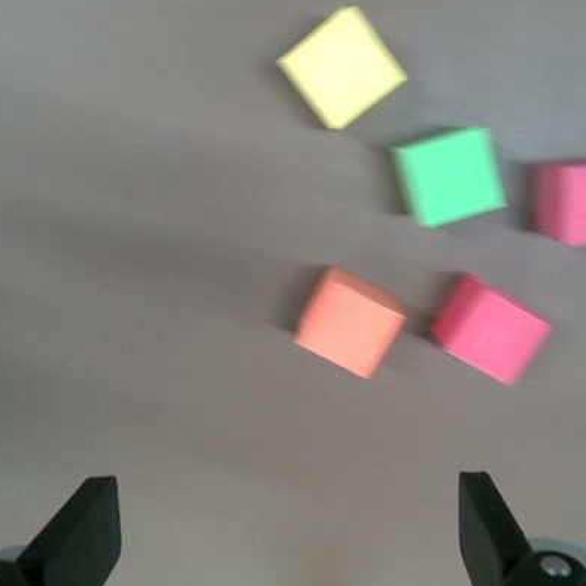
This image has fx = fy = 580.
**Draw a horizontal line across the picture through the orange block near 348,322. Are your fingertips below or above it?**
below

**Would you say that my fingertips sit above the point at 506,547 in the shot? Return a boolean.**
true

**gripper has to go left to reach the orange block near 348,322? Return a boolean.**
false

